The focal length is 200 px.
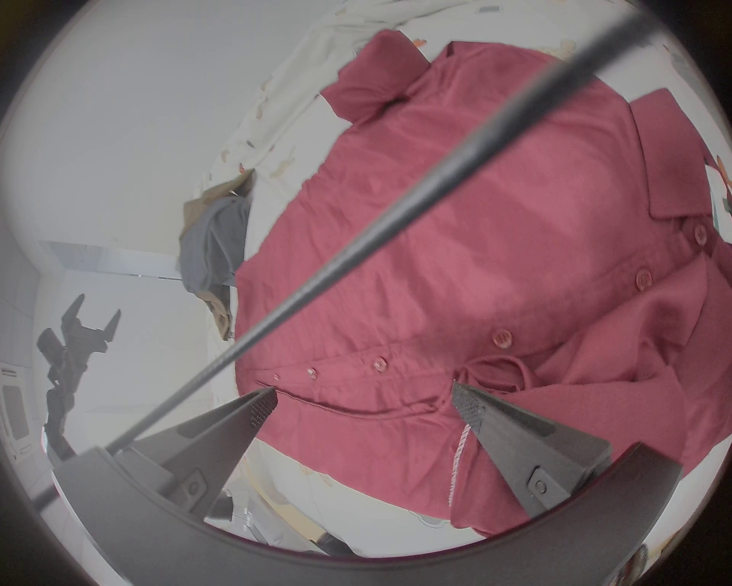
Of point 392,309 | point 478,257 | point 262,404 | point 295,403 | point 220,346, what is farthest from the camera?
point 220,346

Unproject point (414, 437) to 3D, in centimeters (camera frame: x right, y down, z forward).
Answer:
(3.6, 10.5, 12.3)

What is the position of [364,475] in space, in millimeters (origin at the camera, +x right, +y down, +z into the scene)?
(-1, 168, 143)

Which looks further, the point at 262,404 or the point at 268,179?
the point at 268,179

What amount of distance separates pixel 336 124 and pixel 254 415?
35.1 centimetres

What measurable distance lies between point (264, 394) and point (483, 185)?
0.579 ft

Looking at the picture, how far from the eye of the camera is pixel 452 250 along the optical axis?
0.124 m

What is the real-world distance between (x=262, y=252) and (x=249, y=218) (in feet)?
0.612

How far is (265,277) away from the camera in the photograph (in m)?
0.309

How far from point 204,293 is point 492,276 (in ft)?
2.039

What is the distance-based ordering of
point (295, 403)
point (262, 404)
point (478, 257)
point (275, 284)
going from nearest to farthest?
point (262, 404) → point (478, 257) → point (295, 403) → point (275, 284)

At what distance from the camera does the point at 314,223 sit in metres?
0.226

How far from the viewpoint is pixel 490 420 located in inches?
2.34

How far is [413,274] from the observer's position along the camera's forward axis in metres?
0.141

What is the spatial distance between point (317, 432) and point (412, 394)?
0.137 metres

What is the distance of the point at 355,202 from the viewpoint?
0.186 m

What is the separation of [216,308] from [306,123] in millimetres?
568

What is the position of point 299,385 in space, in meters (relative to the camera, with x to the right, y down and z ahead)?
(-0.083, 0.113, 0.225)

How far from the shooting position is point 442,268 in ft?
0.421

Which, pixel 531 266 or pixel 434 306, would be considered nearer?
pixel 531 266

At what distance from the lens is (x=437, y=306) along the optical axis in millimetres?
128

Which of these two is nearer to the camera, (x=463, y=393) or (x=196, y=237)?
(x=463, y=393)

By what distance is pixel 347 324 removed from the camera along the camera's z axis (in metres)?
0.176
